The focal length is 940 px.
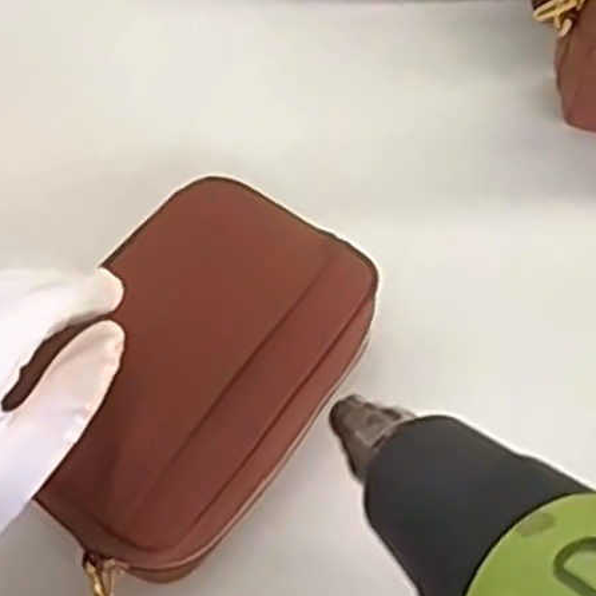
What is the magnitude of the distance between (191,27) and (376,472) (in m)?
0.409

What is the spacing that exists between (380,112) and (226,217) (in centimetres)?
18.3

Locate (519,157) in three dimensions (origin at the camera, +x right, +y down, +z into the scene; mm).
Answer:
(139, -90, 602)

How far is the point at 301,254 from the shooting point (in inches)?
18.75

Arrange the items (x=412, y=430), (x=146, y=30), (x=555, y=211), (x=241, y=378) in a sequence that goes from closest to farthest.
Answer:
(x=412, y=430) < (x=241, y=378) < (x=555, y=211) < (x=146, y=30)

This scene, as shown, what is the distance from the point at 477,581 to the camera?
28.5cm

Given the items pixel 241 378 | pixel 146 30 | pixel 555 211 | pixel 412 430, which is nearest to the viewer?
pixel 412 430

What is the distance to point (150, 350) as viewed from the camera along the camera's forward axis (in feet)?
1.431

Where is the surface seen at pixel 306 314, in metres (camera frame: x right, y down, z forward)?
(0.004, 0.008, 0.462)

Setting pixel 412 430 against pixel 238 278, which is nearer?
pixel 412 430

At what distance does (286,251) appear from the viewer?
1.560 ft

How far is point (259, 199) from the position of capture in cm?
49.5

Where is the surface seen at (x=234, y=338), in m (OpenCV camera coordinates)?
(-0.031, 0.019, 0.448)

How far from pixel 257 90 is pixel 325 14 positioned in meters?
0.080

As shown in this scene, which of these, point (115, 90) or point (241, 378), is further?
point (115, 90)

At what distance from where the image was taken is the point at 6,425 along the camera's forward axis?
0.364m

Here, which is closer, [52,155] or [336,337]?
[336,337]

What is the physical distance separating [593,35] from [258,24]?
0.781ft

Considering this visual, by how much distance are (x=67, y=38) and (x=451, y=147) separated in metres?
0.281

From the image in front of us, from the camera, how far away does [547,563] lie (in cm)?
27.3

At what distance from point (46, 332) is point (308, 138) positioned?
0.951ft

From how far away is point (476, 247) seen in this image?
1.906 ft

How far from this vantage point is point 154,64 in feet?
2.101
